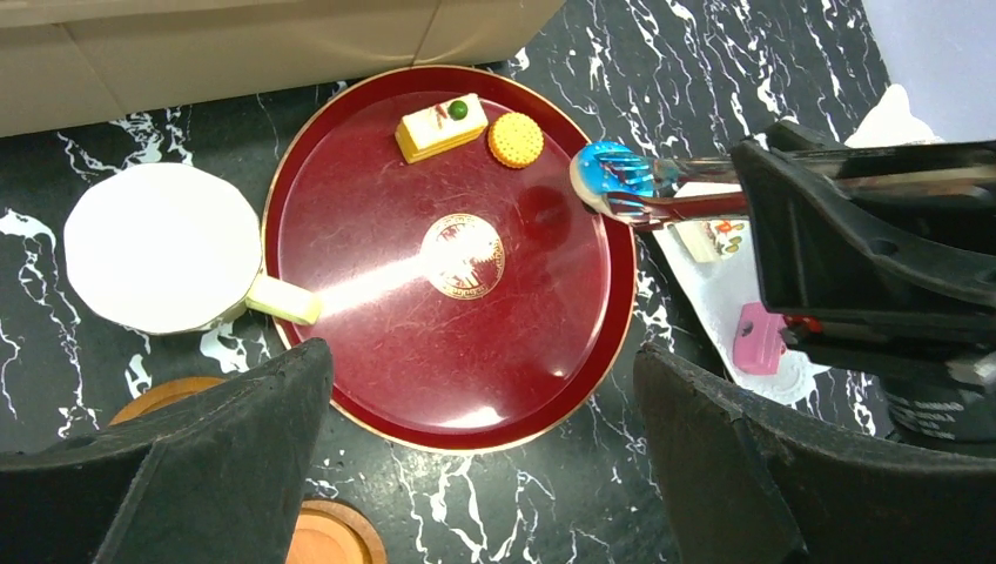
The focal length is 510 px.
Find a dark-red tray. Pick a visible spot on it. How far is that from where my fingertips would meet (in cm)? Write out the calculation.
Where the fingertips would meet: pixel (480, 347), depth: about 14.9 cm
Dark-red tray: pixel (352, 235), depth: about 38.2 cm
Forward = object depth - fingertip depth = 38.2 - 14.9 = 23.3 cm
Right of the fingertips: about -10.0 cm
Down from the fingertips: about -5.6 cm
Distance = sqrt(forward^2 + right^2 + down^2) = sqrt(23.3^2 + (-10.0)^2 + (-5.6)^2) = 26.0 cm
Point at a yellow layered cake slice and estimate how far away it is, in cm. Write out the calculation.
Location: (441, 126)
Opposite edges: (398, 143), (484, 111)
Size in pixels = sqrt((484 - 398)^2 + (143 - 111)^2) = 92 px
Physical size: about 7.1 cm
Distance = focal length * physical size / size in pixels = 510 * 7.1 / 92 = 39.4 cm
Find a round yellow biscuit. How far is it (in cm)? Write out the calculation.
Location: (516, 140)
Opposite edges: (495, 120), (536, 160)
Size in pixels = sqrt((536 - 495)^2 + (160 - 120)^2) = 57 px
Physical size: about 4.8 cm
Distance = focal length * physical size / size in pixels = 510 * 4.8 / 57 = 42.9 cm
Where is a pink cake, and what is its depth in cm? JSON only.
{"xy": [758, 338], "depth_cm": 48.6}
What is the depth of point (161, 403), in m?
0.32
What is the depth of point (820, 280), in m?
0.21
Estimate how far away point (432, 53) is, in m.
0.39
